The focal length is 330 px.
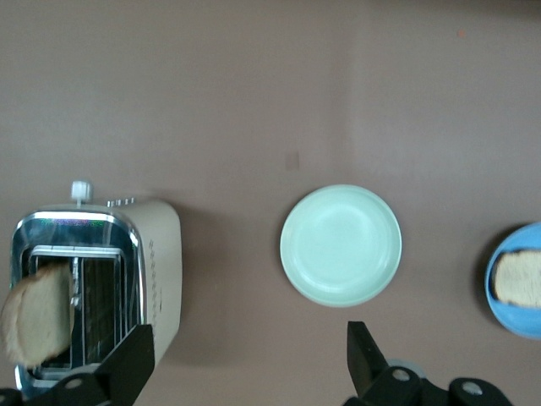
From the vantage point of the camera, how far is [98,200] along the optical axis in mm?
543

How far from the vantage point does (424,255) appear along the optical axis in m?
0.560

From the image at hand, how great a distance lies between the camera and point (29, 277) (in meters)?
0.352

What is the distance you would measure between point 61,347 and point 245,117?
0.401 metres

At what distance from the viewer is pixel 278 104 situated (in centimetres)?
53.3

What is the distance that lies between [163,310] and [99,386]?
365mm

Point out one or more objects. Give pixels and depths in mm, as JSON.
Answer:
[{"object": "blue plate", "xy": [517, 319], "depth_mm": 555}, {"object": "bread slice", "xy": [520, 279], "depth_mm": 545}, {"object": "toaster", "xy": [156, 254], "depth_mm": 419}]

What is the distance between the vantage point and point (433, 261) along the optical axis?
56.1 cm

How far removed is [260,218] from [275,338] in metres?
0.213

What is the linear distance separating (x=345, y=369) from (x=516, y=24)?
0.641 meters

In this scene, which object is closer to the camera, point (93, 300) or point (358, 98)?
point (93, 300)

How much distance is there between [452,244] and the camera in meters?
0.559

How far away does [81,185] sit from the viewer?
41.4cm

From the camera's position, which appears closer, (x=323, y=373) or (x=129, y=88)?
(x=129, y=88)

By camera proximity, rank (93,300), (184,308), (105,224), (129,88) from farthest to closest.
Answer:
(184,308) → (129,88) → (93,300) → (105,224)

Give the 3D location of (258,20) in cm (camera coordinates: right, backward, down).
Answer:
(-2.4, -51.9, -29.7)

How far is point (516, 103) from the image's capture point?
1.764 ft

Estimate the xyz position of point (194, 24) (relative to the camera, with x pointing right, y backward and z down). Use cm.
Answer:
(-12.5, -51.9, -29.1)
